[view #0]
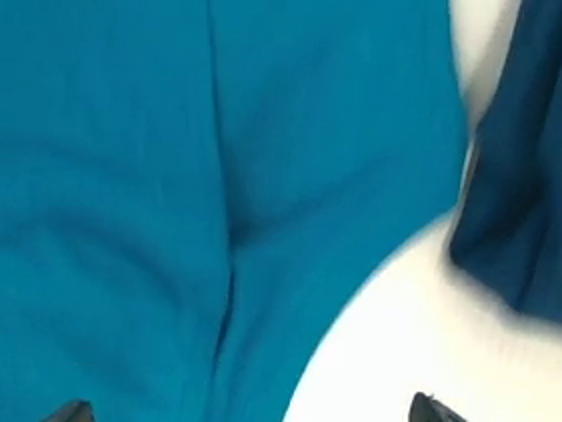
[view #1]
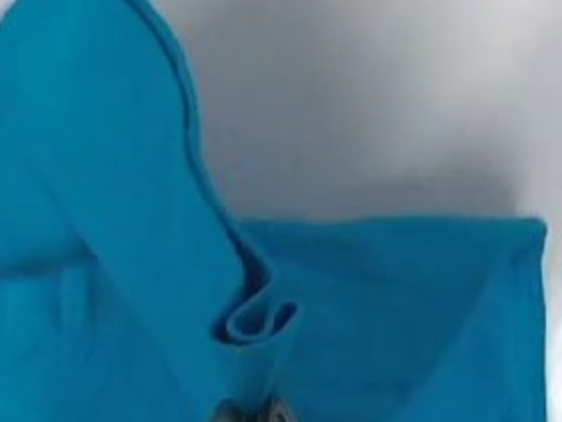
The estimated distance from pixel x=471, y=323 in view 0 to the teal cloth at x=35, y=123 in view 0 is 6.6 inches.
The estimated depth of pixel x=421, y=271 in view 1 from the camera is 11.1 inches.
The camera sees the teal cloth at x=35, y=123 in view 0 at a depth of 10.4 inches.
